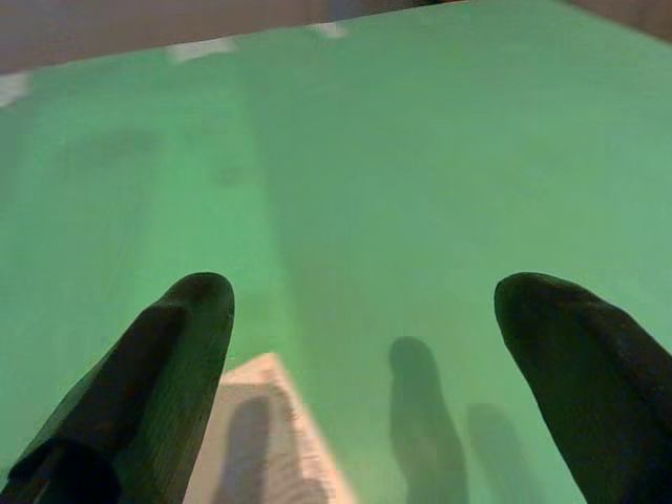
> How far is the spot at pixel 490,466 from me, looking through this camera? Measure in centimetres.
13.4
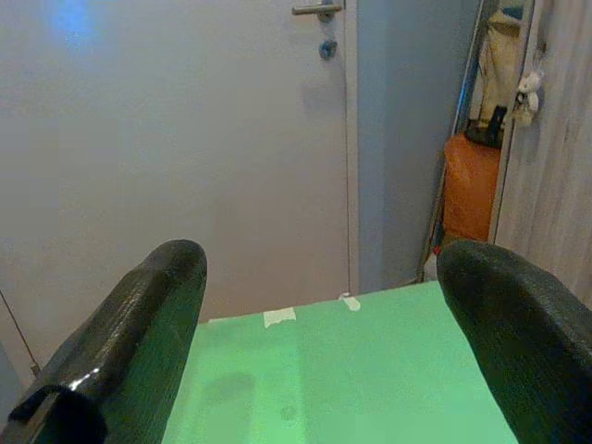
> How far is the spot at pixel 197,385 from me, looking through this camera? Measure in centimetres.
44.6
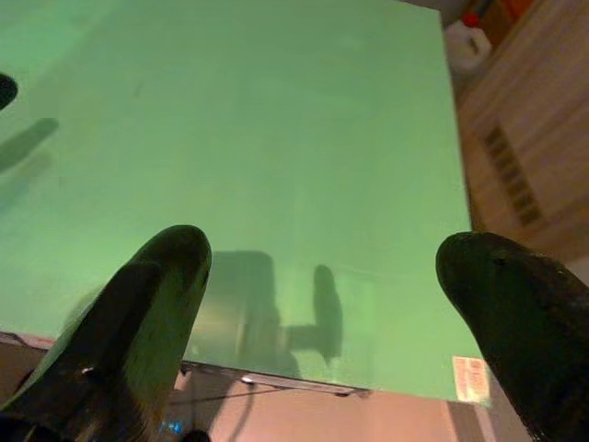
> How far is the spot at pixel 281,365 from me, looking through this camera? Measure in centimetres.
22.6
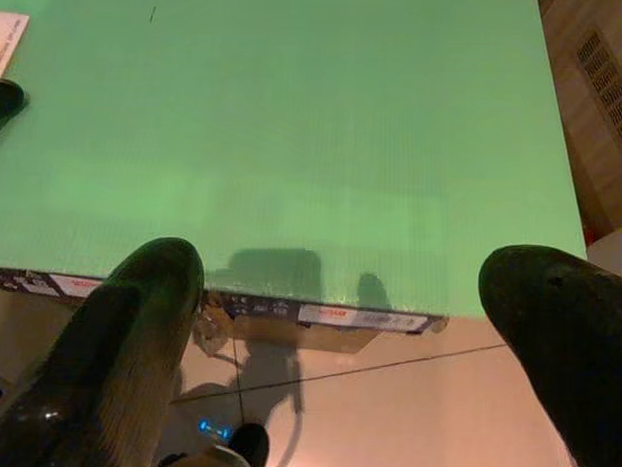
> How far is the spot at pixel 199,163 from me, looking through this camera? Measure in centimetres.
27.5
